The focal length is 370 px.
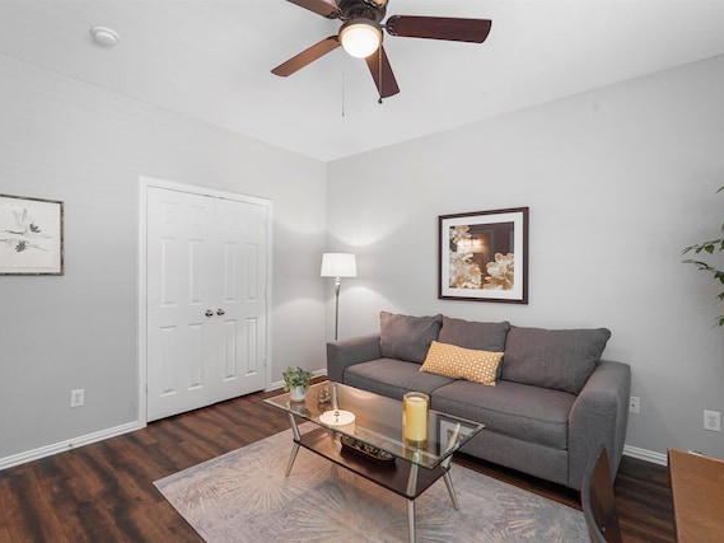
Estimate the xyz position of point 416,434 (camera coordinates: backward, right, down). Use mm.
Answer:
(-1830, 269, 809)

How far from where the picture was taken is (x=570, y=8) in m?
1.95

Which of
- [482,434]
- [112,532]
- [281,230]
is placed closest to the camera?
[112,532]

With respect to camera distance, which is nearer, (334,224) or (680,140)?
(680,140)

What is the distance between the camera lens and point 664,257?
2558 mm

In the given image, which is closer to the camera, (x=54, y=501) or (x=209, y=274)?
(x=54, y=501)

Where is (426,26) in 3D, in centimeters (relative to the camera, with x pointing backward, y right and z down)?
(-168, 29, -112)

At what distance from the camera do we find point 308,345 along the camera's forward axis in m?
4.43

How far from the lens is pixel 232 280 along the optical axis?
11.9 ft

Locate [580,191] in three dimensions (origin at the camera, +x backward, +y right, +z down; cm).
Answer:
(-288, 168, -62)

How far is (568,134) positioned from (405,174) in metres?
1.52

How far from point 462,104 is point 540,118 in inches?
25.4

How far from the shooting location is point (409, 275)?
3877mm

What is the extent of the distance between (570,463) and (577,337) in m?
0.88

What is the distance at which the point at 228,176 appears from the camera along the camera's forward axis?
360 cm

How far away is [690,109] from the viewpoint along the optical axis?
2.50 meters

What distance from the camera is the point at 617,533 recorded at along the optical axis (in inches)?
38.1

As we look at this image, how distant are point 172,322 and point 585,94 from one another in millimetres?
3850

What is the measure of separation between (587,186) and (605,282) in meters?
0.74

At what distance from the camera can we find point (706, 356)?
243 cm

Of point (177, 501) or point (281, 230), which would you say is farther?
point (281, 230)

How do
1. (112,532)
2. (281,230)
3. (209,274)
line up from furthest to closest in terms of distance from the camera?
(281,230)
(209,274)
(112,532)

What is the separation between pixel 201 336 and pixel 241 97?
2.14 m
